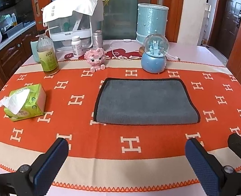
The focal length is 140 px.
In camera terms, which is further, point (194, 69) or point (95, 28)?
point (95, 28)

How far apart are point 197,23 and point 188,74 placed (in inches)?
18.13

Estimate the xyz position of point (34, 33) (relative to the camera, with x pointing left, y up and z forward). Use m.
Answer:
(1.292, 0.972, 1.636)

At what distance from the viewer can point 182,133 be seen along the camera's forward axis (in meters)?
0.343

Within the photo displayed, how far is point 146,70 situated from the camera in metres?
0.539

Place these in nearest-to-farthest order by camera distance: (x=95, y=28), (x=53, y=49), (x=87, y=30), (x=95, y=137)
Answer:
(x=95, y=137) → (x=53, y=49) → (x=87, y=30) → (x=95, y=28)

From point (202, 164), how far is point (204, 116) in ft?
1.202

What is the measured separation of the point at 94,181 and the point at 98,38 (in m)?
0.583

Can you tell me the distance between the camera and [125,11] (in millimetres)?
731

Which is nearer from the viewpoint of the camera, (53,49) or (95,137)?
(95,137)

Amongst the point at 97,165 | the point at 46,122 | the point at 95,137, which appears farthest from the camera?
the point at 46,122

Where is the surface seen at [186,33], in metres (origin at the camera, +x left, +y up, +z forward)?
(-0.422, 0.424, 0.758)

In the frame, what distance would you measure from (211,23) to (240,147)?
3512mm

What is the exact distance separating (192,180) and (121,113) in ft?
0.832

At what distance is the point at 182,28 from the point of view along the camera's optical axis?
2.418 ft

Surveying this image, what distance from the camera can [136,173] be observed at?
0.275 metres

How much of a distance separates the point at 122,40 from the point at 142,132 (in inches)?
24.43

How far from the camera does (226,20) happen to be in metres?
2.073

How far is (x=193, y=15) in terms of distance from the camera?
0.664 metres

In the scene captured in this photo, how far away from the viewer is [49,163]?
80 millimetres

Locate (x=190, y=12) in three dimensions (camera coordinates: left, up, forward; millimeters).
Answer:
(-425, 528, 657)

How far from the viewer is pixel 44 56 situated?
1.557 ft

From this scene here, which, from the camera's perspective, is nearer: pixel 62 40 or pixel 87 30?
pixel 87 30
